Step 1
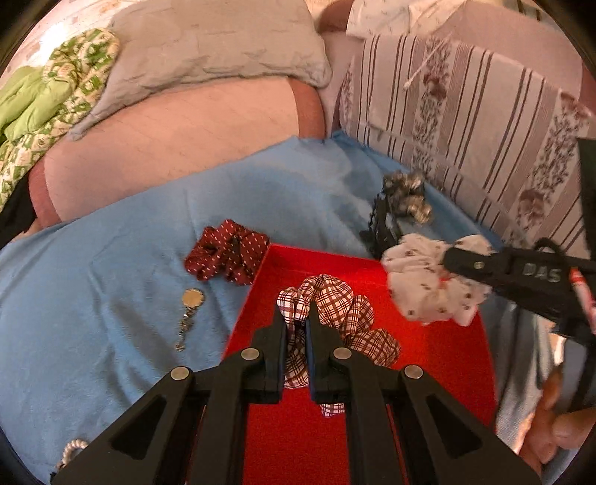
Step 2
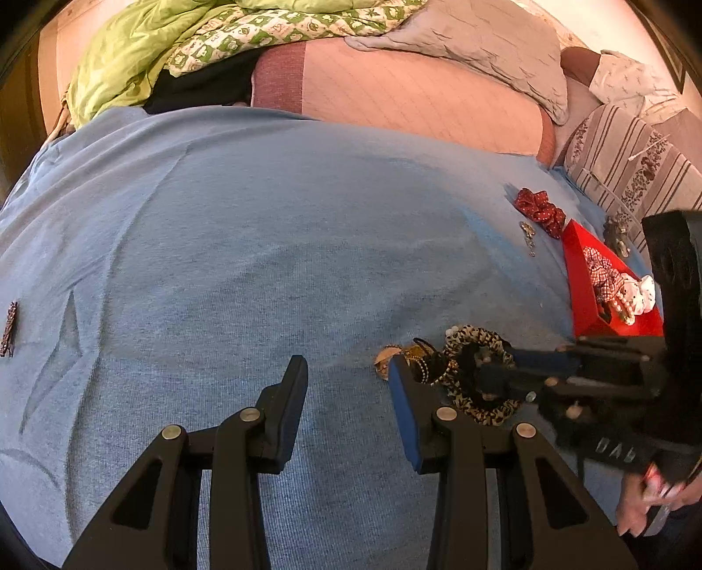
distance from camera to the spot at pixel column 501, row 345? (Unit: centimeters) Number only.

14.9

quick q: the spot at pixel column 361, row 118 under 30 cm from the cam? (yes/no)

No

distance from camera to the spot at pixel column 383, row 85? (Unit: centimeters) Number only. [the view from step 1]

38.9

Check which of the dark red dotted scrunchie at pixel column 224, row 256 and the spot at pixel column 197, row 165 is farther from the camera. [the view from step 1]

spot at pixel column 197, row 165

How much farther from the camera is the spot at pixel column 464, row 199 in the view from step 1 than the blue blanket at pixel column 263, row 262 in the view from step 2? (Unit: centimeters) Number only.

15.6

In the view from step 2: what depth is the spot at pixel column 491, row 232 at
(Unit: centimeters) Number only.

27.1

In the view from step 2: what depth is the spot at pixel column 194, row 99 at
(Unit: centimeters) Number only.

37.6

